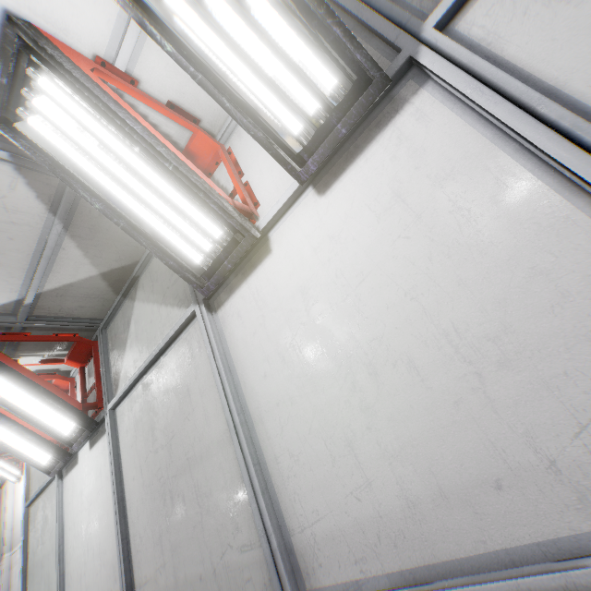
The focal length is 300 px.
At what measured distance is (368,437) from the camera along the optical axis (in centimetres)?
131

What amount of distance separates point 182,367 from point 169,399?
32 cm

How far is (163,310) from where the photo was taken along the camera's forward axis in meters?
2.72

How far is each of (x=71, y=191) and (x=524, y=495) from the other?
3161 millimetres

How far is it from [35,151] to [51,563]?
5.24 m

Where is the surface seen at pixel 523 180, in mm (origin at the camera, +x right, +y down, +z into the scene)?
(810, -409, 1052)

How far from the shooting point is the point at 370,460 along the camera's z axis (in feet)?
4.23

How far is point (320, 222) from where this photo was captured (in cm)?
163

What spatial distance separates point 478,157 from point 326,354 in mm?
1067

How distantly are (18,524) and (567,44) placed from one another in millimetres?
23188

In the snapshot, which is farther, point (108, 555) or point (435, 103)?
point (108, 555)

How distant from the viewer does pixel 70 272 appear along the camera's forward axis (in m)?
2.95

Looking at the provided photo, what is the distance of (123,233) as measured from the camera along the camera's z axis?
2.83 meters

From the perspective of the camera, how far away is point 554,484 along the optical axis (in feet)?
2.97

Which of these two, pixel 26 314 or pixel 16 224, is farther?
pixel 26 314

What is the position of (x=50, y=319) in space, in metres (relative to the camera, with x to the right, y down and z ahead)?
(-2.76, 0.26, 3.32)

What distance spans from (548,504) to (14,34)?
2.98m

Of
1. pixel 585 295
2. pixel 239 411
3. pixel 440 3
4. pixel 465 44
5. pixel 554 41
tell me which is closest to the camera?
pixel 585 295

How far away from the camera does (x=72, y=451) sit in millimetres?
3771

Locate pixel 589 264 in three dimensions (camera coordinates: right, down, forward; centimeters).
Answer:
(91, -10, 91)

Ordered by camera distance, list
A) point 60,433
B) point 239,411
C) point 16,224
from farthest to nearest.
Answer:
point 60,433
point 16,224
point 239,411

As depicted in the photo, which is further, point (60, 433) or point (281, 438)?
point (60, 433)

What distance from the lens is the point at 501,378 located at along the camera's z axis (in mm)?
1022
